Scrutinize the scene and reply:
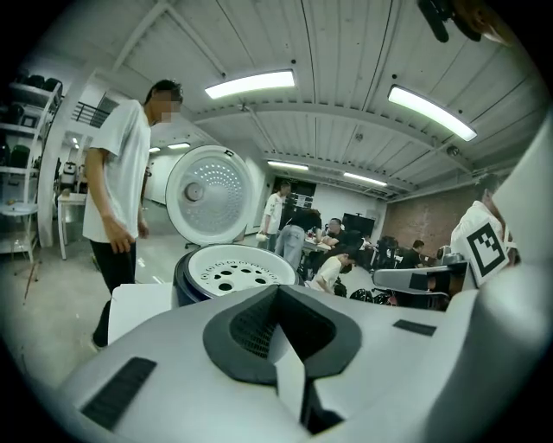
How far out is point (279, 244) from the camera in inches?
64.27

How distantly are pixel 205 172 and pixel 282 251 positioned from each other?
142.6 centimetres

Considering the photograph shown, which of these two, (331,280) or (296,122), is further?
(296,122)

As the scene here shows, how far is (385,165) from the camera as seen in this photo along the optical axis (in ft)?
8.373

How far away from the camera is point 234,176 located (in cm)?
36.5

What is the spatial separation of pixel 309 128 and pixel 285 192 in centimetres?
151.8

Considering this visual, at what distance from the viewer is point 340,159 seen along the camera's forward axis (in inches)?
122.21

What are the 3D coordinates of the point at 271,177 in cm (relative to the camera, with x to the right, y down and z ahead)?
(-19.8, -150.8, 441.9)

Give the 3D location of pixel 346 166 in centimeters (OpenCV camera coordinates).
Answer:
(193.5, -151.8, 323.5)

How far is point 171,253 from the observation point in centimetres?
175.1

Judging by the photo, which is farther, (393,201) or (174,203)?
(393,201)

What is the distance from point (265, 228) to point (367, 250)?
12.201 feet

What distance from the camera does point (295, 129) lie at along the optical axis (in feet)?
7.813

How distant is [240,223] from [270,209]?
1543 millimetres

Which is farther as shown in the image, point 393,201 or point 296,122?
point 393,201

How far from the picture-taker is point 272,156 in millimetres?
3720

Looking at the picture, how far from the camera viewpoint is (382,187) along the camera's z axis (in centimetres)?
357.8
